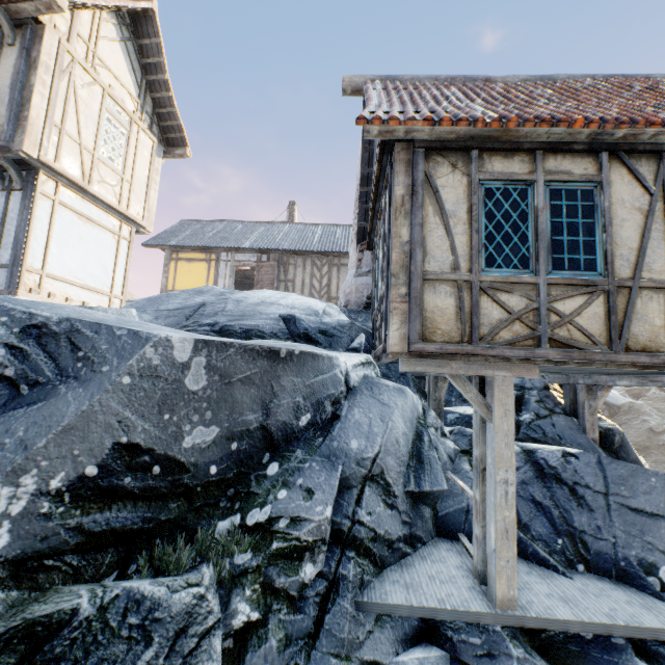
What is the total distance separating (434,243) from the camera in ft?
14.8

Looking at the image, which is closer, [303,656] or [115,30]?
[303,656]

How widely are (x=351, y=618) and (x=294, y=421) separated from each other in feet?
7.85

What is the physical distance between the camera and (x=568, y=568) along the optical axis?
16.5ft

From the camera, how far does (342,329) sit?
6.55 meters

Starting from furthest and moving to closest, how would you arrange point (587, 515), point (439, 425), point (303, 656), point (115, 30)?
point (115, 30)
point (439, 425)
point (587, 515)
point (303, 656)

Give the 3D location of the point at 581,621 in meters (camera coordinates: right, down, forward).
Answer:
(2.93, 3.40, 3.91)

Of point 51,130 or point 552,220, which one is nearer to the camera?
point 552,220

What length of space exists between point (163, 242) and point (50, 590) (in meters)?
17.3

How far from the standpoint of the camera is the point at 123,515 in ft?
10.6

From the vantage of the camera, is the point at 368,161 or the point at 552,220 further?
the point at 368,161

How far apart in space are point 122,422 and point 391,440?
11.8 feet

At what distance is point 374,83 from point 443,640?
992 cm

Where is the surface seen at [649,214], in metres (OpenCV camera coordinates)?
(4.19, -1.56, 4.39)

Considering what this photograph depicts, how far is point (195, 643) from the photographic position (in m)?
2.79

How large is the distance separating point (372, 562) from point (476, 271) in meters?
4.23

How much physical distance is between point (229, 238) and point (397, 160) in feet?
48.9

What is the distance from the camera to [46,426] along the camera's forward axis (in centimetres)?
273

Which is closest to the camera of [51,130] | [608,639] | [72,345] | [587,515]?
[72,345]

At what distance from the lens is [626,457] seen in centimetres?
744

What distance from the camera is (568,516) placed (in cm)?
545

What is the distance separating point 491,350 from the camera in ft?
13.9

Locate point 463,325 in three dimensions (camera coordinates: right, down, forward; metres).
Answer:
(1.71, -0.09, 4.32)
